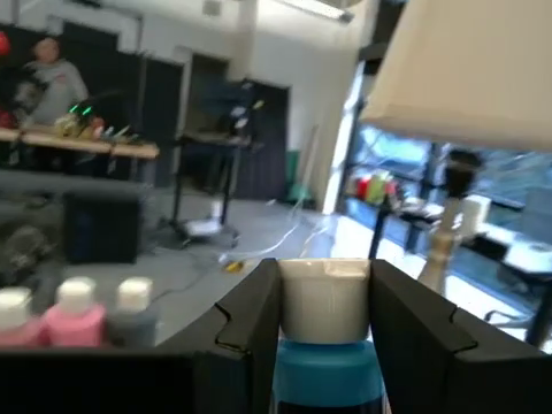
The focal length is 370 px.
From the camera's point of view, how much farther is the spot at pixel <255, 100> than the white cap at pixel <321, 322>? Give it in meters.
3.10

